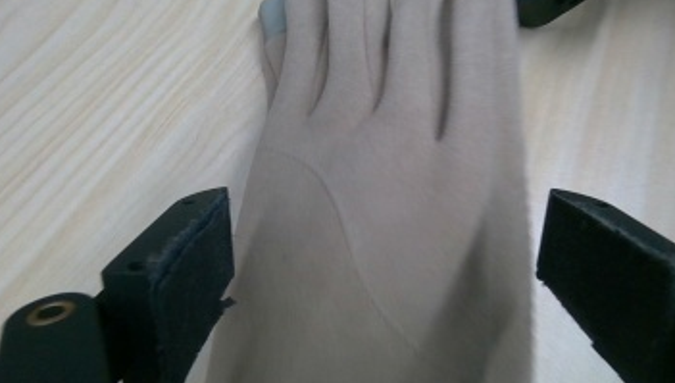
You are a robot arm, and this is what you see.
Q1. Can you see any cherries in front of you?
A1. No, there aren't any.

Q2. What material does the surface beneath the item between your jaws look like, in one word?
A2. Wood

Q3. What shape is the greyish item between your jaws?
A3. It is shaped like a hand, with separate fingers extending from a broad, flat palm area.

Q4. From the camera, how far is the glove at 385,224?
A4. The glove at 385,224 sits 14.6 cm from the camera.

